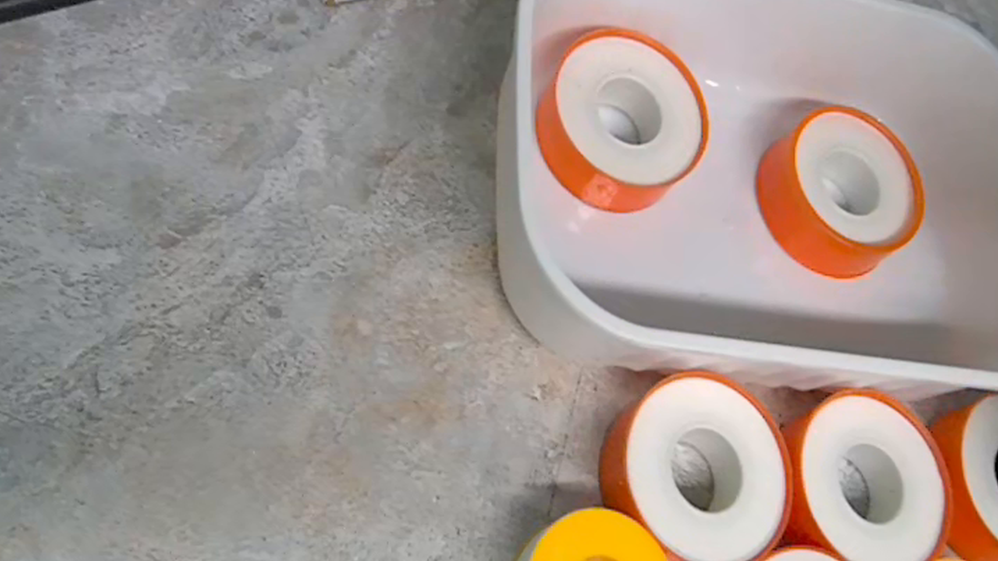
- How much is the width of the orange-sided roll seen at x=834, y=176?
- 7.6 cm.
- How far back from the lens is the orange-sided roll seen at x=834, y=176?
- 43.5 cm.
